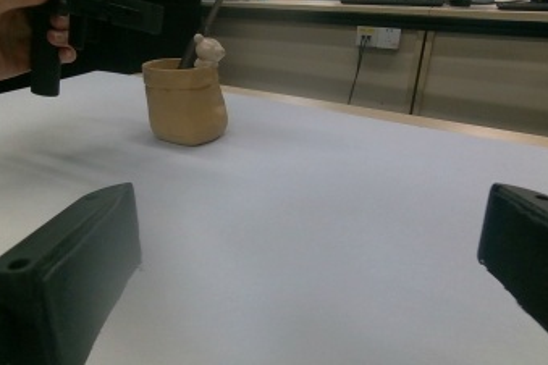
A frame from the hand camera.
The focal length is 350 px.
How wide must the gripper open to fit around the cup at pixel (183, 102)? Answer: ~7.6 centimetres.
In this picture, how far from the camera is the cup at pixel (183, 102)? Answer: ~34.6 centimetres.
